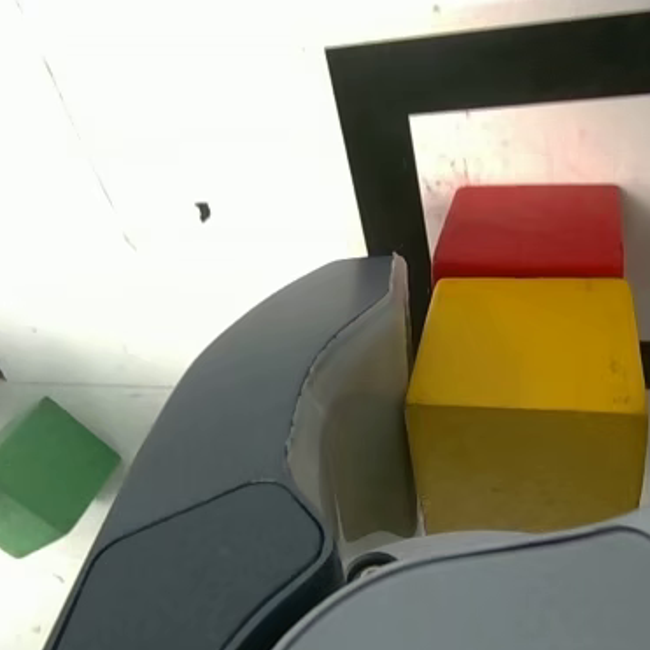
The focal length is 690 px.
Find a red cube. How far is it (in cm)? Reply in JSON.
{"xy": [528, 233], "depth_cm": 15.2}
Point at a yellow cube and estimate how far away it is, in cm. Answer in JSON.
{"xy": [528, 388], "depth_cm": 11.2}
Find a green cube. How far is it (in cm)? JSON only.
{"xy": [28, 473], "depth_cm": 25.1}
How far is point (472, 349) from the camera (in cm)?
12.2
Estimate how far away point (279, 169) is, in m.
0.187
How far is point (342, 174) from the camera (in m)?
0.184
